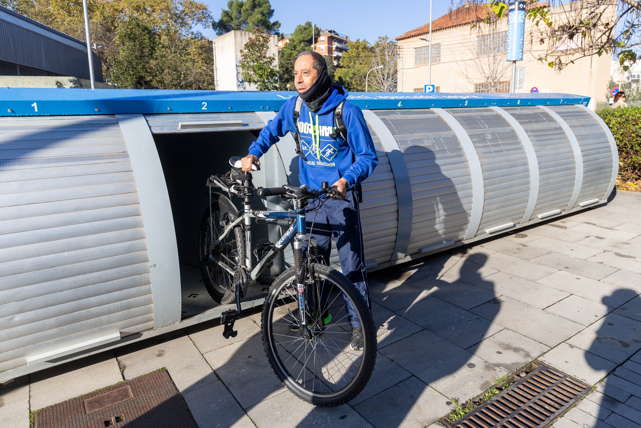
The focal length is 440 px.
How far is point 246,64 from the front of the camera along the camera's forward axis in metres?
26.4

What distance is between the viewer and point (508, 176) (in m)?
5.70

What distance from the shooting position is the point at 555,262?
5242mm

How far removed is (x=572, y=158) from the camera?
6.63 metres

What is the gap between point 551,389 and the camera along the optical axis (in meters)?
2.95

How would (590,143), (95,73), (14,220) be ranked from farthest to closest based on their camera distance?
(95,73) > (590,143) > (14,220)

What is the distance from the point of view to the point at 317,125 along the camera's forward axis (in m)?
3.16

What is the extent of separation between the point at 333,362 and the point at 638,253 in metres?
4.47

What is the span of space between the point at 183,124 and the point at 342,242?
158cm

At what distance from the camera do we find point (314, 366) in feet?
10.5

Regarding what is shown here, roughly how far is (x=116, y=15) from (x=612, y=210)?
39239 mm

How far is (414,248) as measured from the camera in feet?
16.3

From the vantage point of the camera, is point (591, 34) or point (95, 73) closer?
point (591, 34)

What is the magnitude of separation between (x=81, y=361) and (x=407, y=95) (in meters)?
4.83

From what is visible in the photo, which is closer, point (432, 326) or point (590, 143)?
point (432, 326)

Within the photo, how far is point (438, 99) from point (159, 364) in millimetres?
4448

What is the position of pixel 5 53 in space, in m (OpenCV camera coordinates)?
(-13.07, -6.64, 18.39)

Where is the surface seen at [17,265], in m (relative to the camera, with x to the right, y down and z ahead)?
(-1.88, 0.32, 2.75)

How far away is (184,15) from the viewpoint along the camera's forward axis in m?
40.0

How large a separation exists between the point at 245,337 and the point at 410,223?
6.98ft

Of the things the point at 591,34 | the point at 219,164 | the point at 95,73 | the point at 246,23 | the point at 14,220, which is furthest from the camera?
the point at 246,23

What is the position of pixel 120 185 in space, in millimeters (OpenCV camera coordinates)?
(-1403, -197, 3113)
